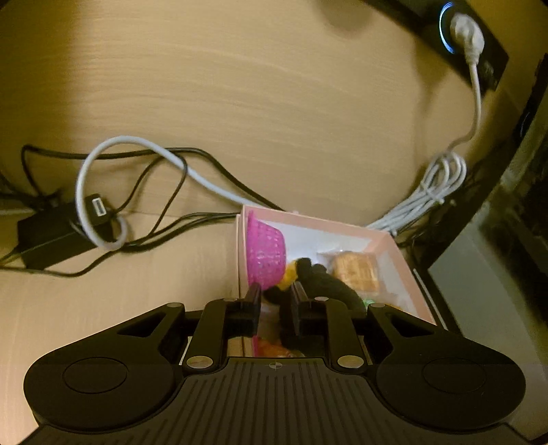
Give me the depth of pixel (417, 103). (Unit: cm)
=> roughly 28.8 cm
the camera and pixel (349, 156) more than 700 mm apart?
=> no
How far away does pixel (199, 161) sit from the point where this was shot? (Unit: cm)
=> roughly 27.4 cm
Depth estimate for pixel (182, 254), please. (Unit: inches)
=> roughly 11.3 in
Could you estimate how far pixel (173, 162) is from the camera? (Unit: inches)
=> roughly 10.0 in
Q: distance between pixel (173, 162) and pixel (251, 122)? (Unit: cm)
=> roughly 9.4 cm
